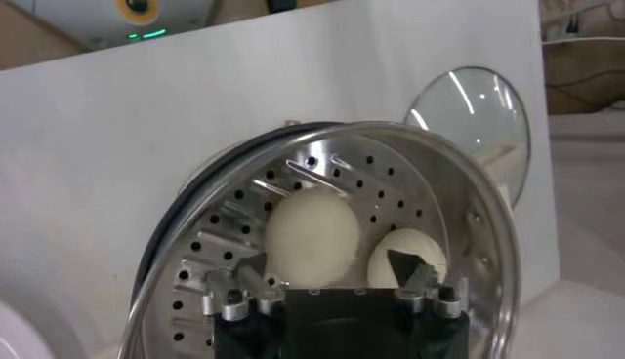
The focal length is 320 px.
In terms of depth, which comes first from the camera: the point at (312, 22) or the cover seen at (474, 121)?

point at (312, 22)

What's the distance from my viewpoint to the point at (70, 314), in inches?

13.3

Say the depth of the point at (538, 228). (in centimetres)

62.2

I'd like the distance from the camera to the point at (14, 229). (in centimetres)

30.9

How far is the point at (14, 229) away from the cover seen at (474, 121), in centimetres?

61.1

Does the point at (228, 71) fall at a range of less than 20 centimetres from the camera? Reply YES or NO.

NO.

